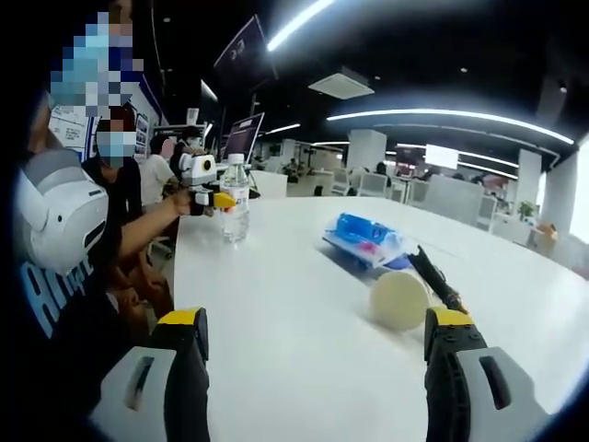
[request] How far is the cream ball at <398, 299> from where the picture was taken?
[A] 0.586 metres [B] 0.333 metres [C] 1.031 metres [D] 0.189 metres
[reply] [D] 0.189 metres
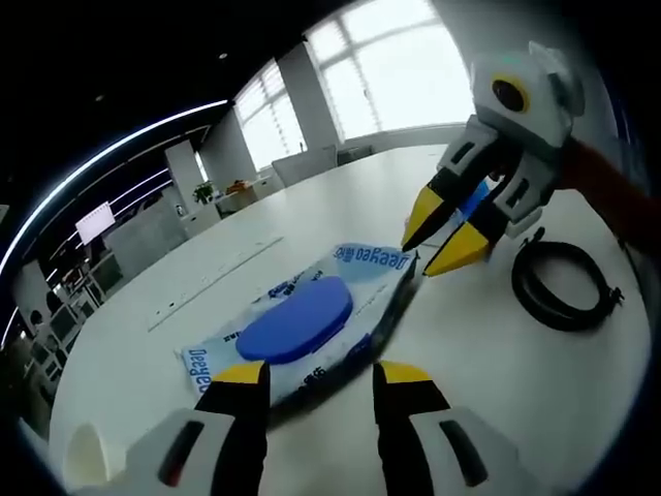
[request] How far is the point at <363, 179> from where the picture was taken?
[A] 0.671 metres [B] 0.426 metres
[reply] [A] 0.671 metres
